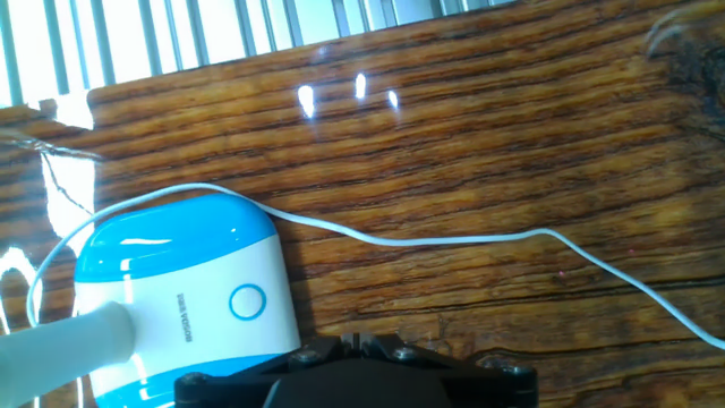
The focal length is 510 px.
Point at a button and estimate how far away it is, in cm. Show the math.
Position in the image: (247, 300)
Endpoints: (230, 302), (265, 302)
Span in pixels = 265 - 230 = 35 px
Physical span ~ 2.5 cm
Distance = focal length * physical span / span in pixels = 510 * 2.5 / 35 = 36.4 cm
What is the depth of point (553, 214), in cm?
39.9
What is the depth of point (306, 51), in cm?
41.8
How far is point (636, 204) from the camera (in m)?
0.397
